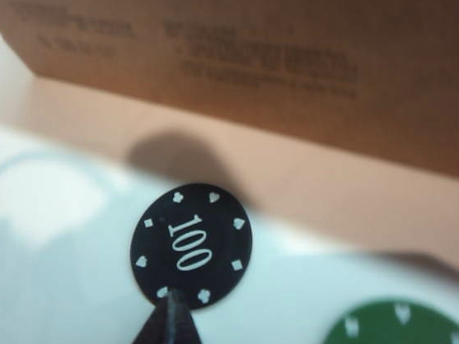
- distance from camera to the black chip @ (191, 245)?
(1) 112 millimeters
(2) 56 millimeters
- 1
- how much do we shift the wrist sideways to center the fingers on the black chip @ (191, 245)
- Right 4 millimeters
